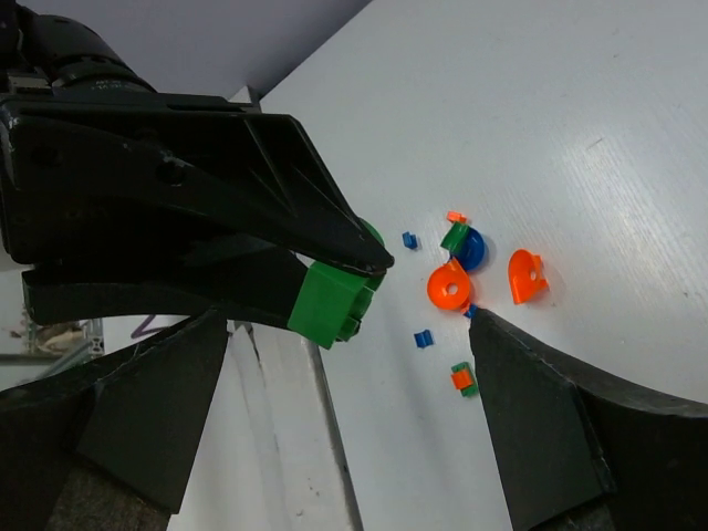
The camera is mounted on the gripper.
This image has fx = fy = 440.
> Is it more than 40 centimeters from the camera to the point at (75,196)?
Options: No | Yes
No
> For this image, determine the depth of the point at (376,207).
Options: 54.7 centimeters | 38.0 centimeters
54.7 centimeters
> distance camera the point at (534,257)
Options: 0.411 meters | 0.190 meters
0.411 meters
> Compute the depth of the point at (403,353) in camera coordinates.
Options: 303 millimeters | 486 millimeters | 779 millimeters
486 millimeters
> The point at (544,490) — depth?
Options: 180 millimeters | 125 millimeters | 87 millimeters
87 millimeters
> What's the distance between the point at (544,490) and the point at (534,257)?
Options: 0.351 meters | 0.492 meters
0.351 meters
